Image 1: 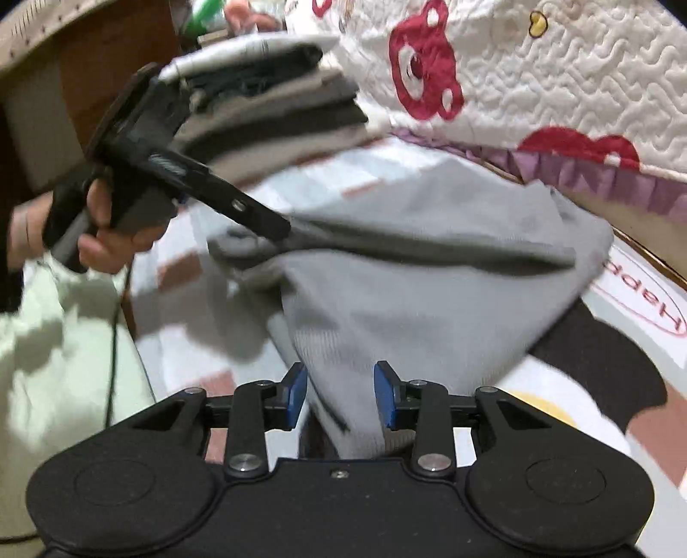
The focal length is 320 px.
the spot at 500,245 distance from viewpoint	228 mm
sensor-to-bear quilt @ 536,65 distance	268 mm
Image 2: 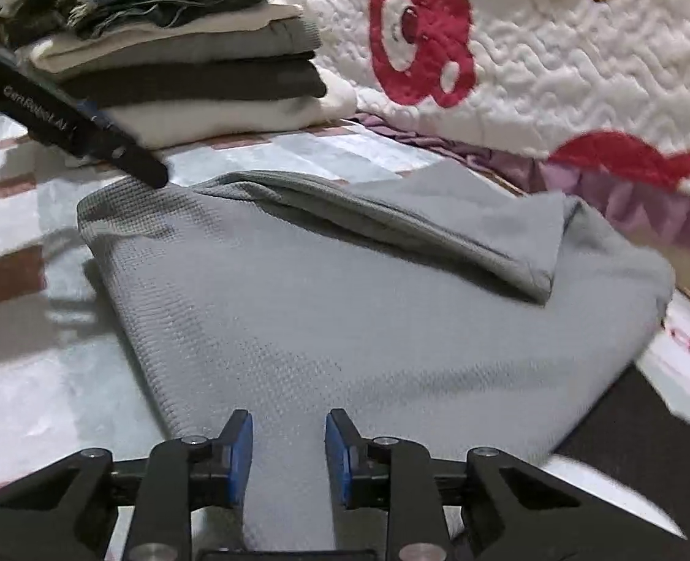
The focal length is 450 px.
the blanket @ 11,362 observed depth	176 mm
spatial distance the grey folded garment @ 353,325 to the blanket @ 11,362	167 mm
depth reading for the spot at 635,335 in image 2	229 mm
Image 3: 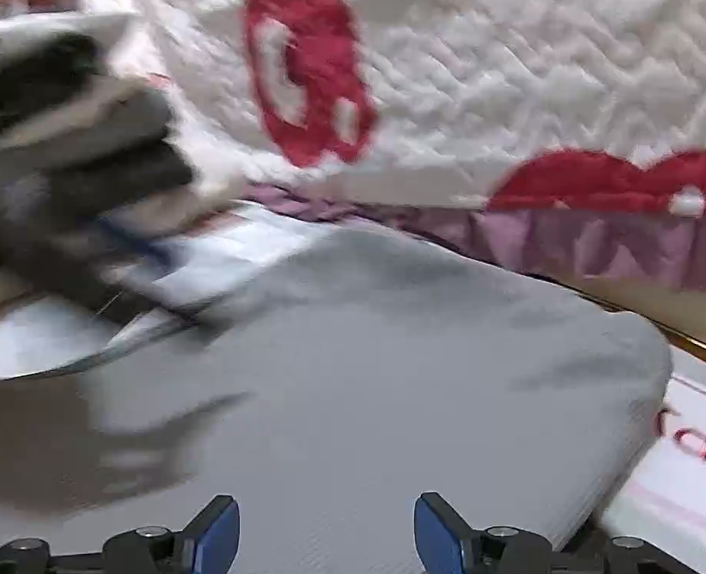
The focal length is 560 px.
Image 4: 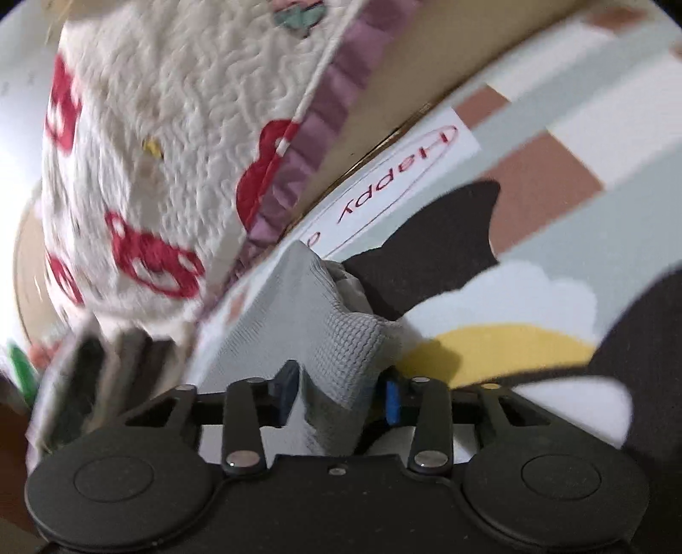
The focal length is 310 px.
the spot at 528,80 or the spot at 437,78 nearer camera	The spot at 528,80
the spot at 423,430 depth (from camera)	69 mm
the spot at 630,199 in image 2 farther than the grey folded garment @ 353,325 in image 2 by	164 mm
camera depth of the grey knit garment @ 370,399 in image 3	236 mm
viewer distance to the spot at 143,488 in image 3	193 mm
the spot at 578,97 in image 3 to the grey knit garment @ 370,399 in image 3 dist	234 mm
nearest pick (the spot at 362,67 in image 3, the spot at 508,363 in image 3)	The spot at 508,363 in image 3
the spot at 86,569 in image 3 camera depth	78 mm
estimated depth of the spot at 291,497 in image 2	127 mm
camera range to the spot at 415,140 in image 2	550 mm
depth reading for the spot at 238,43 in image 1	346 mm
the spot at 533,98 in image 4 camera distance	157 mm
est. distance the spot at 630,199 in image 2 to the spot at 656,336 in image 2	160 mm
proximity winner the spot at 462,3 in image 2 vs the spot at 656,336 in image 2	The spot at 656,336 in image 2
